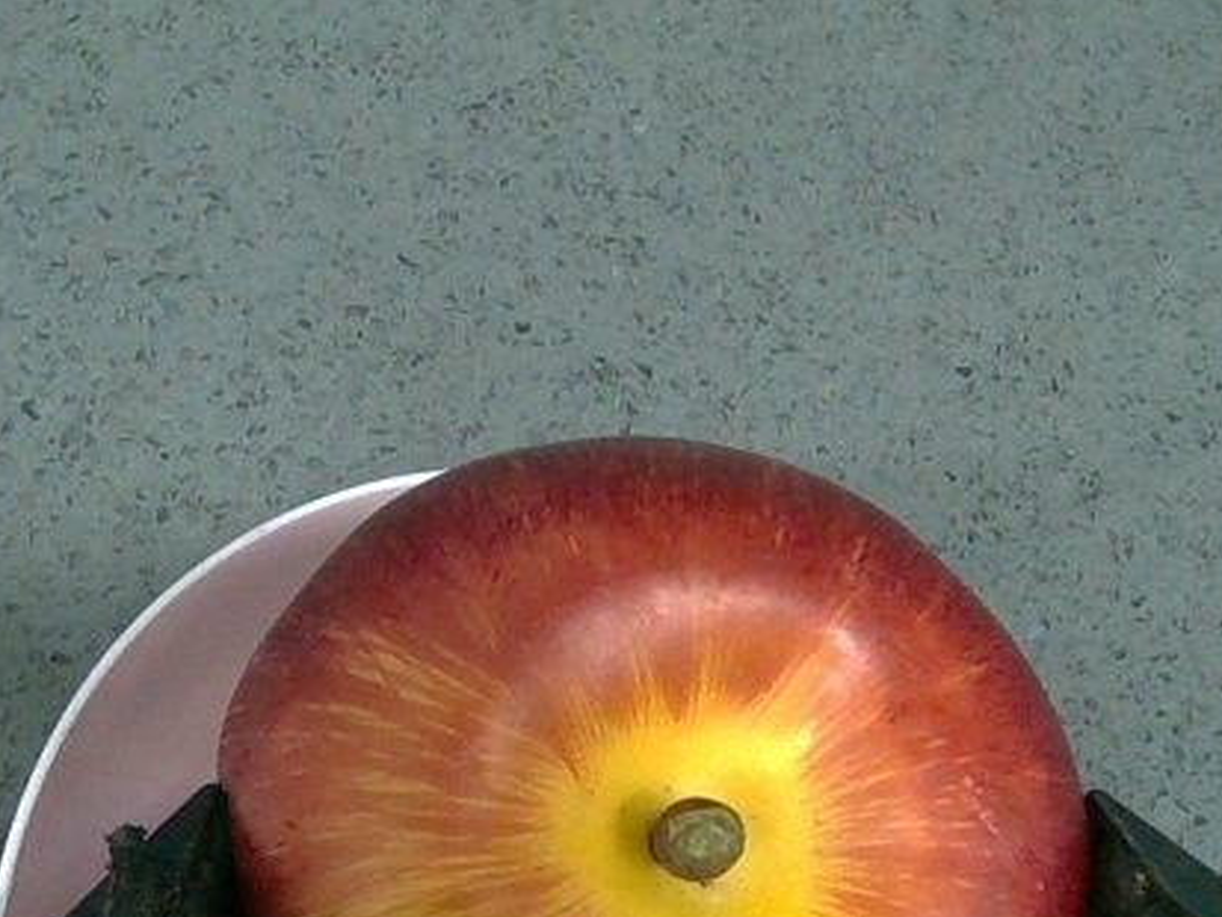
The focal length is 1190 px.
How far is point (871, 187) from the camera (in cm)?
25.9
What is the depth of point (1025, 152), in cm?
27.6
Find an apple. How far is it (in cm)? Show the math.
Position in the image: (661, 800)
Edges: (241, 877), (1084, 877)
Size in the image = 1084 - 241 = 843 px
Real size ≈ 6.6 cm
Depth = focal length * real size / size in the image = 1190 * 6.6 / 843 = 9.3 cm
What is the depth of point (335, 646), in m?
0.09
